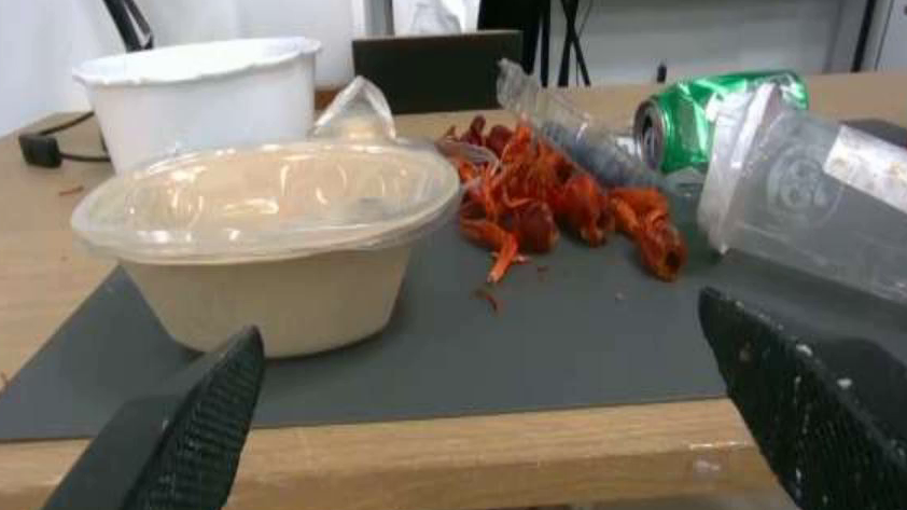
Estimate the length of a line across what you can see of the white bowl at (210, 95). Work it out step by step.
Actual size ~ 18.9 cm
Opposite edges: (96, 116), (314, 77)
Apparent size = sqrt((314 - 96)**2 + (116 - 77)**2) = 221 px
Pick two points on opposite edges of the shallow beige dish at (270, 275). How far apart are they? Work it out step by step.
Actual size ~ 13.0 cm
Opposite edges: (261, 147), (276, 356)
Apparent size = sqrt((276 - 261)**2 + (356 - 147)**2) = 210 px
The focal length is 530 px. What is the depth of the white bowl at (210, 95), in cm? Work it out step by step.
Depth = focal length * actual size / apparent size = 530 * 18.9 / 221 = 45.3 cm
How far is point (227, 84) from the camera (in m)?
0.437
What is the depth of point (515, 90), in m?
0.501
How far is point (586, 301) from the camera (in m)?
0.329
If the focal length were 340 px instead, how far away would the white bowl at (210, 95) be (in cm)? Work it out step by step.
Depth = focal length * actual size / apparent size = 340 * 18.9 / 221 = 29.1 cm
